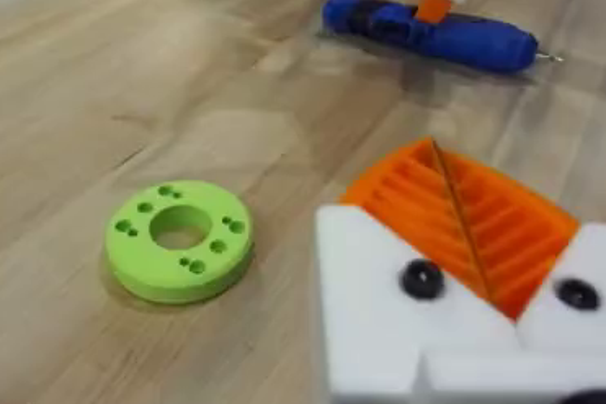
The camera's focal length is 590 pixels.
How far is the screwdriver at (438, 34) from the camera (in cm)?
58.3
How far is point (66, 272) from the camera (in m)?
0.360
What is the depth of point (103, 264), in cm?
36.7
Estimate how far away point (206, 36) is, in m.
0.601
